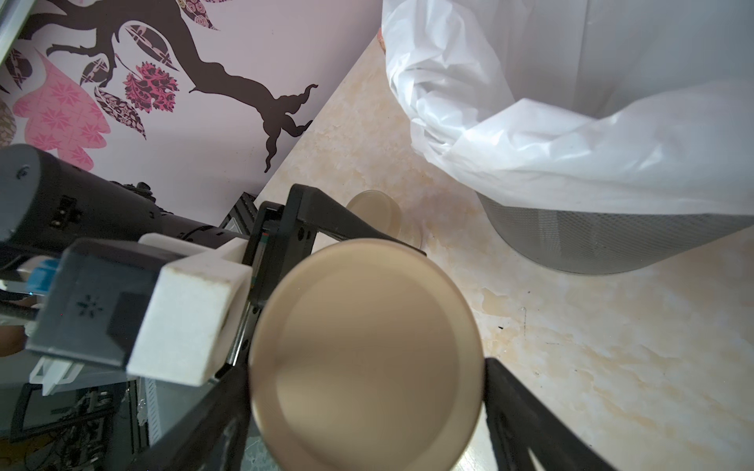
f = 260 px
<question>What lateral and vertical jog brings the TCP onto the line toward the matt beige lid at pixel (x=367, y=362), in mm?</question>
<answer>left: 1 mm, then up: 9 mm</answer>
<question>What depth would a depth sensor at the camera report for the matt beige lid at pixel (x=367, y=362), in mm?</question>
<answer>90 mm</answer>
